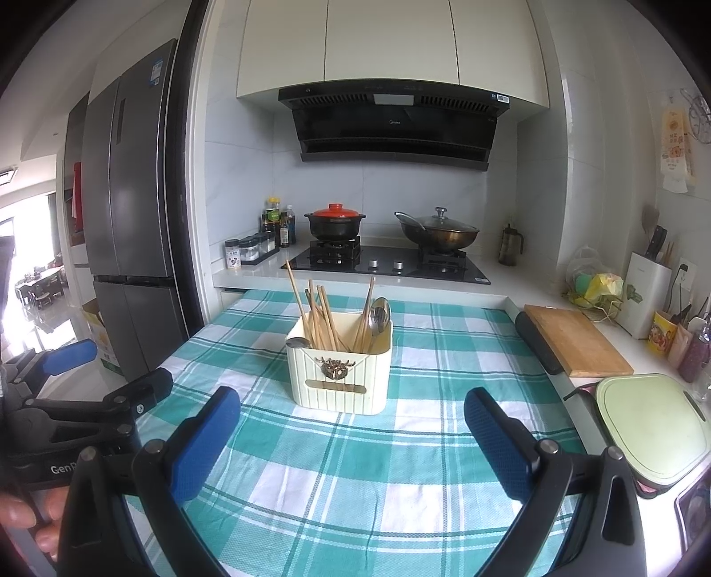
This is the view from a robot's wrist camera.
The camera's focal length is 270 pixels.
Calculate the distance from the wooden cutting board seen at (x=583, y=351) to the red-lidded pot seen at (x=334, y=223). Round it.
Answer:
93 centimetres
Can you estimate how wide the red-lidded pot actually is? Round it.
Answer:
20 centimetres
please estimate depth for the wooden cutting board
Round it.
Answer:
43 centimetres
camera to the red-lidded pot distance pls
Round it.
Answer:
103 centimetres
